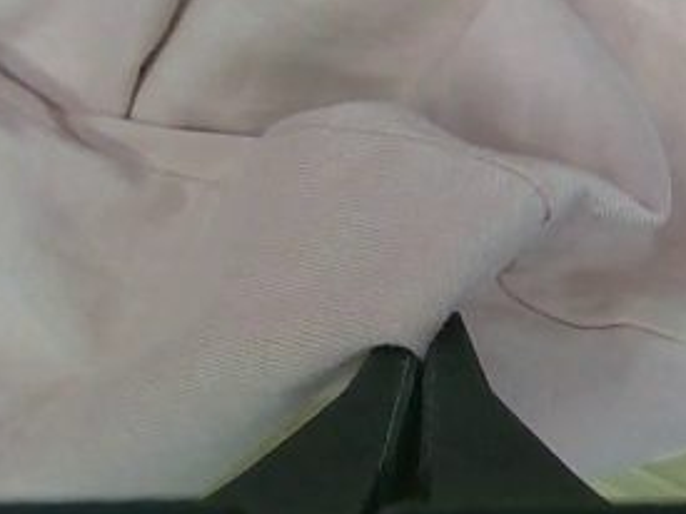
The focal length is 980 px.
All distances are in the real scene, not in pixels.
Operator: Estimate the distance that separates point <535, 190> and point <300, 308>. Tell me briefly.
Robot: It's about 44 mm.
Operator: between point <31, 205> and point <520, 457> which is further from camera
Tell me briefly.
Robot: The farther one is point <31, 205>.
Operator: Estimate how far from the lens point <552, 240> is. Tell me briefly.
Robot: The depth is 185 mm.
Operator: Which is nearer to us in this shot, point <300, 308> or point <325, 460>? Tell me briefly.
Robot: That's point <325, 460>.
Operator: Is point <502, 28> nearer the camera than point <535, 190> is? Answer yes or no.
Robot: no
